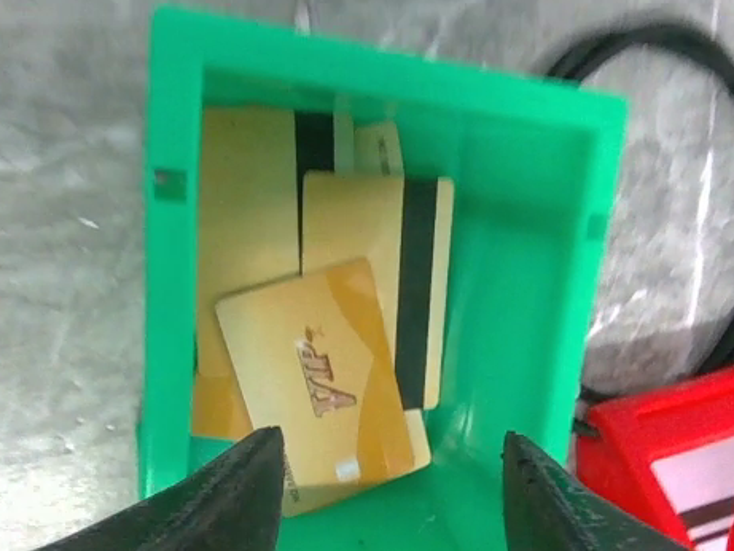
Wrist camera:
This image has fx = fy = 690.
aim check on the green bin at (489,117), tolerance 2cm
Yes or no?
=> No
Can you tell me the distance from the gripper's fingers to the orange-gold card at (301,327), in cm?
=> 9.7cm
how far do I still have to push forward to be even with the green bin
(in cm)
=> 7.6cm
